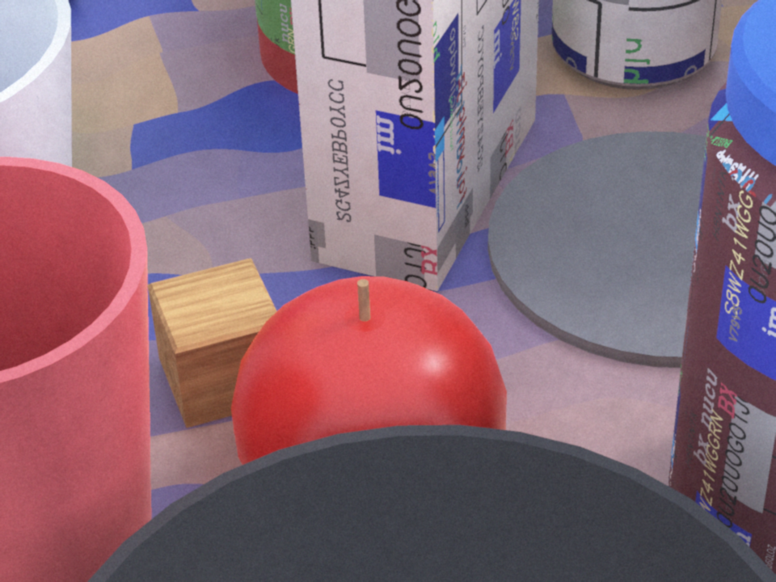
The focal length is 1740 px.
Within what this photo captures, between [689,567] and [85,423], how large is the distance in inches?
4.82

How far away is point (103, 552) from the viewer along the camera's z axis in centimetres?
36.5

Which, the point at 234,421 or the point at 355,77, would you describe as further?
the point at 355,77

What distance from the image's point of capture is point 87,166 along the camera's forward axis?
1.729ft

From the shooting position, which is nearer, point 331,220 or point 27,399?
point 27,399

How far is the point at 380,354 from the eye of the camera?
377 millimetres

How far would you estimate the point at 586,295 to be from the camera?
470mm

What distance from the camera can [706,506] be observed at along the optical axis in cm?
38.7

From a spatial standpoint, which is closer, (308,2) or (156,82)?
(308,2)

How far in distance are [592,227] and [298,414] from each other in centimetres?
14.6

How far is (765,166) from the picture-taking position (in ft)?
1.08

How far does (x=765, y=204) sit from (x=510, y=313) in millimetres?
151

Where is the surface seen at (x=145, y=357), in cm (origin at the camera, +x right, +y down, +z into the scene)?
(-4.9, 1.3, 35.1)

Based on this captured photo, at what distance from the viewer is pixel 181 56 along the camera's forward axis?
22.48 inches

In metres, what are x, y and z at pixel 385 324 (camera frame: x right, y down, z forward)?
(-0.001, 0.007, 0.382)

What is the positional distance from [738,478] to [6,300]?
0.538ft

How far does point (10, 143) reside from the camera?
40.2cm
